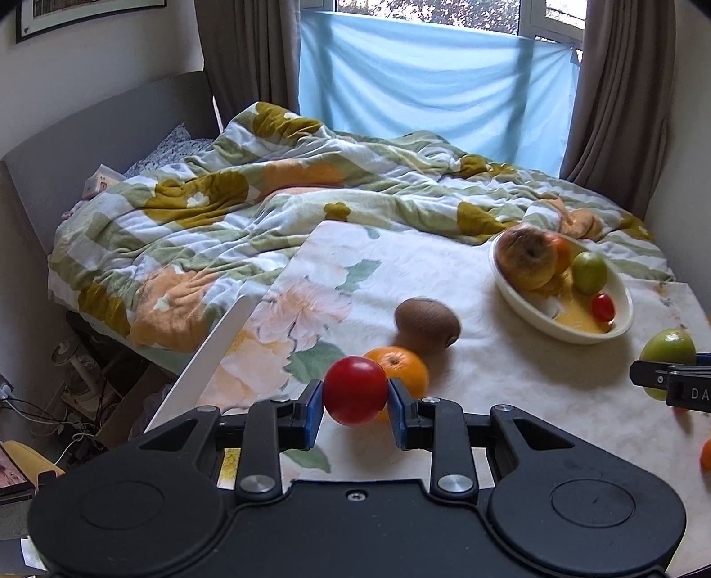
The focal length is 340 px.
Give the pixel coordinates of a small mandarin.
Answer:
(709, 453)

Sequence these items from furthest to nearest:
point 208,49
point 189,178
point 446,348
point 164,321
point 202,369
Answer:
point 208,49 → point 189,178 → point 164,321 → point 446,348 → point 202,369

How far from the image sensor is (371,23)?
1.166 metres

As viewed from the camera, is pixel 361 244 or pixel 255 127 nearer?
pixel 361 244

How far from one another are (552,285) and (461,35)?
4.437 ft

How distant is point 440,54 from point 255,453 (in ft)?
5.289

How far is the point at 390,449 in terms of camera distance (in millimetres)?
228

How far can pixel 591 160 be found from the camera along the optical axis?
1109mm

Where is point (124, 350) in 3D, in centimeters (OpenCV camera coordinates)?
(-73.3, 18.2, 87.1)

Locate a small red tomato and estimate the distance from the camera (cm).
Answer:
(356, 390), 12.9 cm

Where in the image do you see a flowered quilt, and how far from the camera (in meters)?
(266,199), 0.886 meters

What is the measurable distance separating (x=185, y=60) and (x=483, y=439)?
177.7 centimetres

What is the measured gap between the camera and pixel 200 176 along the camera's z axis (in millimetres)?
941

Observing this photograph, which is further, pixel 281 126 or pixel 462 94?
pixel 462 94

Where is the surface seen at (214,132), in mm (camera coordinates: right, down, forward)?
(-685, -779, 1418)

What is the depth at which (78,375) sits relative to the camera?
80.5cm

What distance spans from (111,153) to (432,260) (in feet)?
3.791

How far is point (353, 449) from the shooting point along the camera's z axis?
228mm

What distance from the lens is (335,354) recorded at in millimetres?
295

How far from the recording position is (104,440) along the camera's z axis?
24.84 inches
